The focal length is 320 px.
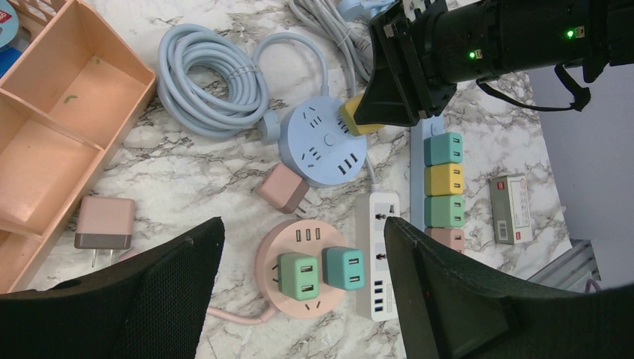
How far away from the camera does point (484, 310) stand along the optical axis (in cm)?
6.3

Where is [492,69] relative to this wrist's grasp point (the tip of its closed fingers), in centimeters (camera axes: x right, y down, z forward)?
(13.5, -10.3, 8.9)

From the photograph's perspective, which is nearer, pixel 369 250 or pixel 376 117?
pixel 376 117

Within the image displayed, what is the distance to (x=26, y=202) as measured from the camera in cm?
25.4

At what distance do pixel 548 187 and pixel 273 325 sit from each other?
611 millimetres

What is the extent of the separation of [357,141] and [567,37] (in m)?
0.237

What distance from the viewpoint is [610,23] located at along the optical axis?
182 mm

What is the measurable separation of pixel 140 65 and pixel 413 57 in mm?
234

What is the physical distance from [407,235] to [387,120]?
0.229 metres

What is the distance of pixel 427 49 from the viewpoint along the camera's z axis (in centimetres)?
25.8

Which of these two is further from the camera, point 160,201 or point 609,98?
point 609,98

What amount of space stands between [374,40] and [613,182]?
2.119 ft

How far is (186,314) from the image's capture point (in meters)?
0.105

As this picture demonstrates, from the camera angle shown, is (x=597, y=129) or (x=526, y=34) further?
(x=597, y=129)

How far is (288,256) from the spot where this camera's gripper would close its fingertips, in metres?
0.179

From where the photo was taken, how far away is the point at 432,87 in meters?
0.273

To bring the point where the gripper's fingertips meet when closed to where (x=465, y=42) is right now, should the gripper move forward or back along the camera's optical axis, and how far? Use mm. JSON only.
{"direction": "forward", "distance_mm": 88}

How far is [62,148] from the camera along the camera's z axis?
0.878 ft

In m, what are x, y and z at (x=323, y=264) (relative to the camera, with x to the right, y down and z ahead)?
(0.004, 0.090, 0.361)

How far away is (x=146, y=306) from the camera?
81 mm

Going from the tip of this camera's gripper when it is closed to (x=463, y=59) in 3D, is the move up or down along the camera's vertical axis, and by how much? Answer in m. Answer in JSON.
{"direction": "up", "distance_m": 0.112}

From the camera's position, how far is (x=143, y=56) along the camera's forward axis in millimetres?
327

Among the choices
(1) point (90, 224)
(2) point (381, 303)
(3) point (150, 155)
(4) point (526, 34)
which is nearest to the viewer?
(4) point (526, 34)

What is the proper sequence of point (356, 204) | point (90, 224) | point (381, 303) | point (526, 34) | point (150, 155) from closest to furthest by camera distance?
point (526, 34) → point (90, 224) → point (150, 155) → point (381, 303) → point (356, 204)

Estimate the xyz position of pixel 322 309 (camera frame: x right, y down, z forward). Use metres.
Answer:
(0.003, 0.140, 0.360)

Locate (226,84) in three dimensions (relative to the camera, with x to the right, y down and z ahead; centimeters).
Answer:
(-10.1, -10.8, 35.1)

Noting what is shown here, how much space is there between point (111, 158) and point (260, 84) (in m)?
0.162
